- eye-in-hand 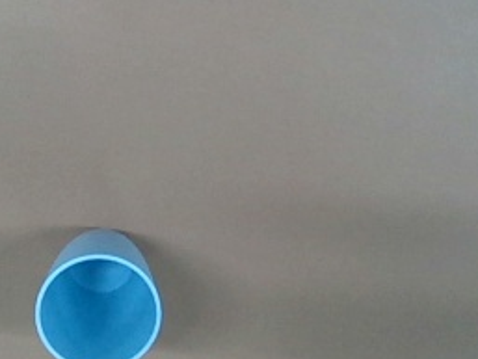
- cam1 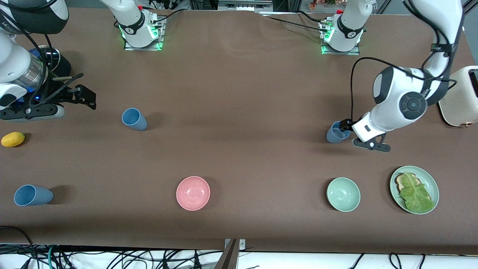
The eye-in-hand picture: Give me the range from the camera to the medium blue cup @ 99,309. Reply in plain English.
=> Roughly 52.5 cm from the viewpoint.
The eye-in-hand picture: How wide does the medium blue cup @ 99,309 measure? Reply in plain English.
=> I'd say 8.4 cm.
